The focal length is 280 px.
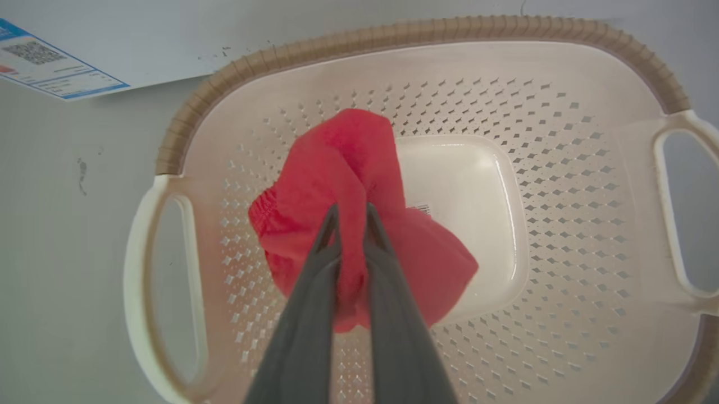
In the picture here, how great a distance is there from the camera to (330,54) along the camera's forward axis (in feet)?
0.510

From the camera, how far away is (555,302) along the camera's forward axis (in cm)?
25.3

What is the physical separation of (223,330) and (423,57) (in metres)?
0.198

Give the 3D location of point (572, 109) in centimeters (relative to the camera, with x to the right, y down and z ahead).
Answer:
(16.4, -6.6, 20.7)

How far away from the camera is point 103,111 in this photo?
0.989 feet

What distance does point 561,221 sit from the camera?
25.9 centimetres

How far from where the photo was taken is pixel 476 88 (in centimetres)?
20.4

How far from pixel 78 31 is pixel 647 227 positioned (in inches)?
17.03

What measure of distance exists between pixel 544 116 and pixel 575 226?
10.4 cm

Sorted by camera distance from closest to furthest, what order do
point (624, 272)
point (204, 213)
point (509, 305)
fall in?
point (204, 213), point (624, 272), point (509, 305)

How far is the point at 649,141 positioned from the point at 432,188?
0.551 feet

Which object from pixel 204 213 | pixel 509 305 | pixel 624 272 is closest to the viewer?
pixel 204 213

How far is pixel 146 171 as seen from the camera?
30.0 cm

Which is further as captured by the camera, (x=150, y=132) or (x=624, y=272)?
(x=150, y=132)

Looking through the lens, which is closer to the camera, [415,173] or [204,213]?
[204,213]

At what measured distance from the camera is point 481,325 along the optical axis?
26.8 centimetres

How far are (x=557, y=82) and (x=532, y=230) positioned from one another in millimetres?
158

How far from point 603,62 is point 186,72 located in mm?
342

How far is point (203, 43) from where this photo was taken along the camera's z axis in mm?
229

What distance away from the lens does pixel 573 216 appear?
24.6cm

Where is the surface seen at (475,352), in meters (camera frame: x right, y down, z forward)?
(0.101, 0.135, 0.235)

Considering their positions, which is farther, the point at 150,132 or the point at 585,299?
the point at 150,132

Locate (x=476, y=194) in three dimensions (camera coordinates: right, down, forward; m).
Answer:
(0.127, 0.000, 0.295)
